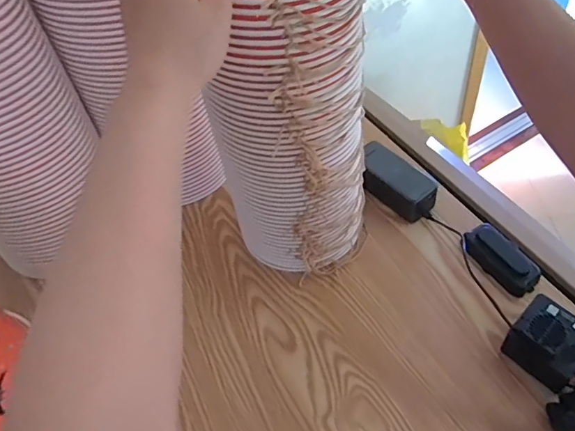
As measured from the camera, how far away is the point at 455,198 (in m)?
0.684

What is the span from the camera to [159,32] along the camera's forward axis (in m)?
0.288

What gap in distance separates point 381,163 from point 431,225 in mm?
113

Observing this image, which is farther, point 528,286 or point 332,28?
point 528,286

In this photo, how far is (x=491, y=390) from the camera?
511 mm

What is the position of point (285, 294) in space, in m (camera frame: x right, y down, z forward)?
(0.000, 0.099, 0.624)

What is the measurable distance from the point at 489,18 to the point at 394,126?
47.5cm

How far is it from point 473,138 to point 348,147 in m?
1.433

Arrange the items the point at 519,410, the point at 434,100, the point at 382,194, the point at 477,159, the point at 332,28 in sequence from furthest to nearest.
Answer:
the point at 477,159
the point at 434,100
the point at 382,194
the point at 519,410
the point at 332,28

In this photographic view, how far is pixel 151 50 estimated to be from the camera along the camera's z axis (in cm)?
28.6

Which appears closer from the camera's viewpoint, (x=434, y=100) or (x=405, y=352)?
(x=405, y=352)

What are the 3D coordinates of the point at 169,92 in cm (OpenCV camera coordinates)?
(-6.7, -7.2, 29.2)

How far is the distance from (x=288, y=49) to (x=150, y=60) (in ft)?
0.444

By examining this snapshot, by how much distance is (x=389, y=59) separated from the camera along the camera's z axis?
48.94 inches

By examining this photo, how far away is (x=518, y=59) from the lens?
34.6cm

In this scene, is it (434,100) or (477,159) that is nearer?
(434,100)

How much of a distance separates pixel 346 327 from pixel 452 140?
0.759 m

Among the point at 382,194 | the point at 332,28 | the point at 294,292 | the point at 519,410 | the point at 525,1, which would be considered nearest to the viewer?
the point at 525,1

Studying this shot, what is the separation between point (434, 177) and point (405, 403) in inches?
13.83

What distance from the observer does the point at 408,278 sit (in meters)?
0.615

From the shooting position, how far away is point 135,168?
270mm

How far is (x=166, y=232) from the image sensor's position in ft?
0.928

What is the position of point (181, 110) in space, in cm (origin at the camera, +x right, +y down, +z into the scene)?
(-6.2, -6.4, 30.1)
